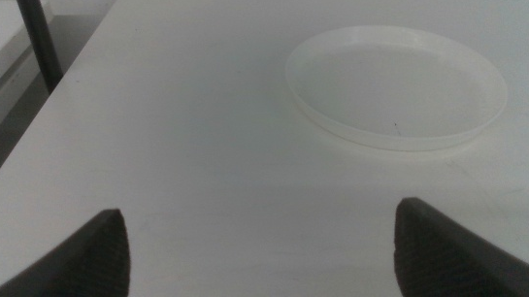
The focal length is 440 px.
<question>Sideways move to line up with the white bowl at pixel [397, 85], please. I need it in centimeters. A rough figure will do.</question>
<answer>right by 13 cm</answer>
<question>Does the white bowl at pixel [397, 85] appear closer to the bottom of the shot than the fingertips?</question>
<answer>no</answer>
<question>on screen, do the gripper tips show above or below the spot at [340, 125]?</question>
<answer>below</answer>
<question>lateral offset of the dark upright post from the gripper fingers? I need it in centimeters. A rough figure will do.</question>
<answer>left by 20 cm</answer>
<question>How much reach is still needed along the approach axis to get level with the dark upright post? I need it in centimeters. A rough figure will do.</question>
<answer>30 cm</answer>
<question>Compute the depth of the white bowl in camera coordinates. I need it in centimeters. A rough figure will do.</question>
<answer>40 cm</answer>
